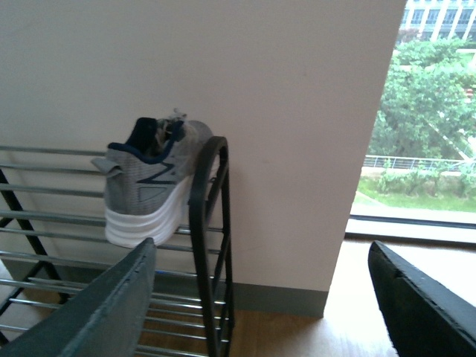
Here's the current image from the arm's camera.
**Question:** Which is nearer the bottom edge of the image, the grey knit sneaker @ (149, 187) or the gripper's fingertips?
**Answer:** the gripper's fingertips

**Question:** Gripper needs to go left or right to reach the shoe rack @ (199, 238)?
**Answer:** left

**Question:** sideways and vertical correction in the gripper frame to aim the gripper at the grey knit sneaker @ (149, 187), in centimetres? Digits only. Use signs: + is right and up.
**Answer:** (-10.6, -9.9)

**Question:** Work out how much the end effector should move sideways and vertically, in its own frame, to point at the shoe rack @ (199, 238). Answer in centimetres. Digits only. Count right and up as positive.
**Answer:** (-5.0, -14.2)

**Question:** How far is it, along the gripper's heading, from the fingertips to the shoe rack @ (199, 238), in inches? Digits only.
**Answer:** 6.7

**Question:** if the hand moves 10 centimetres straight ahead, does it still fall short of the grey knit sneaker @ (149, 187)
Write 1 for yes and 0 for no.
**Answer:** 1

